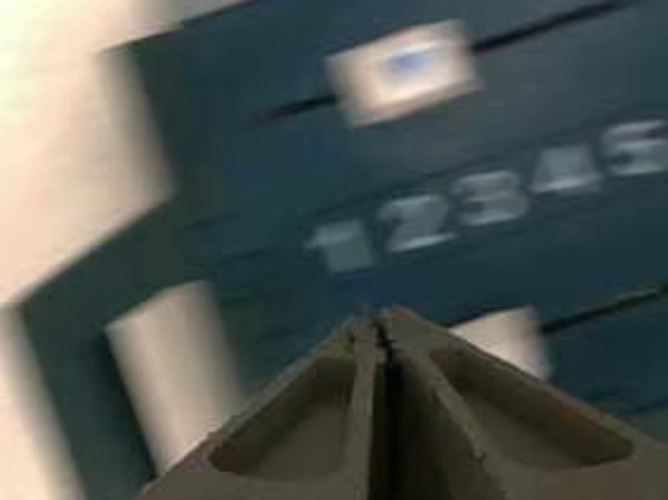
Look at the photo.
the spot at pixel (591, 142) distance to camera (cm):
19.3
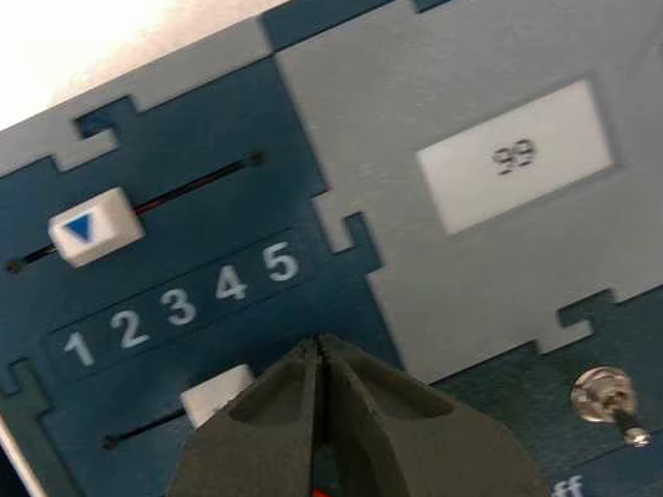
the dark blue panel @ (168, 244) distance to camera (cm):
13.8
